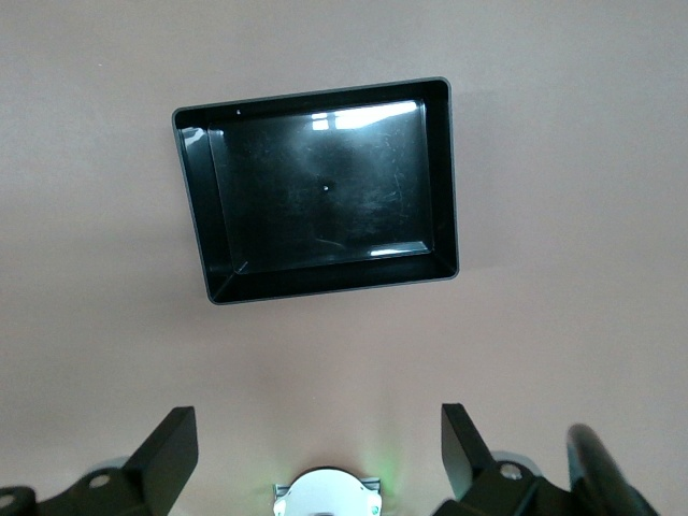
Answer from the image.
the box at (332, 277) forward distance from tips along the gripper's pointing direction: 41 cm
